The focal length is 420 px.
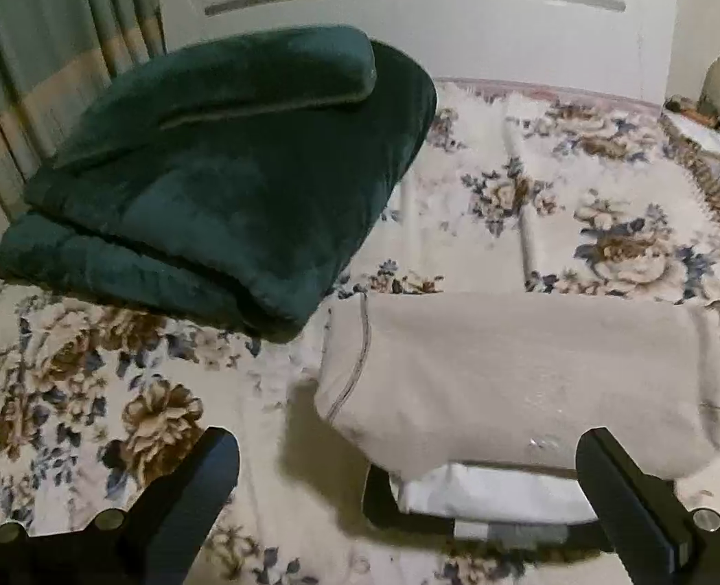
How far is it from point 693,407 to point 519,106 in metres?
1.056

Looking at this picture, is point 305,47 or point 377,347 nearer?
point 377,347

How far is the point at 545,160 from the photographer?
0.853 meters

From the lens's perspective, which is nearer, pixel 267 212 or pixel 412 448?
pixel 412 448

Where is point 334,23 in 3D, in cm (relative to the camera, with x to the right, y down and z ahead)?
(-11.2, -92.7, 122.0)

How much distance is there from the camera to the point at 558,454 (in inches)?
10.49

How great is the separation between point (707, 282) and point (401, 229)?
0.582m

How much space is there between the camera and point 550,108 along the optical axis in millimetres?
1045

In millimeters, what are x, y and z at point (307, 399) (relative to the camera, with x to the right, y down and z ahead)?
(-70, 138, 526)

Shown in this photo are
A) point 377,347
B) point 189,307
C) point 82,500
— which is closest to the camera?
point 377,347

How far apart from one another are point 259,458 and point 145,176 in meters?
0.512

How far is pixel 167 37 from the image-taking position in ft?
4.309

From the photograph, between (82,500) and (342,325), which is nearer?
(342,325)

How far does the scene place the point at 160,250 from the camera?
23.89 inches

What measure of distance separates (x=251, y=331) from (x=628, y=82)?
4.719ft

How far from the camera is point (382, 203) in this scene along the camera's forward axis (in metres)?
0.736

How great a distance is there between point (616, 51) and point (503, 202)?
0.916 m

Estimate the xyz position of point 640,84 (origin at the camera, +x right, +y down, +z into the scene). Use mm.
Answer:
(967, -760, 1092)

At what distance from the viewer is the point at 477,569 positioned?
359 mm

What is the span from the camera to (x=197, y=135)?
27.03 inches

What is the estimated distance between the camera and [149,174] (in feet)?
2.136

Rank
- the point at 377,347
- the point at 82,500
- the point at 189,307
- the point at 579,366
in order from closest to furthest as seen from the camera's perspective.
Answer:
the point at 579,366 → the point at 377,347 → the point at 82,500 → the point at 189,307

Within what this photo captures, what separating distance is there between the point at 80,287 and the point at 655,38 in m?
1.782
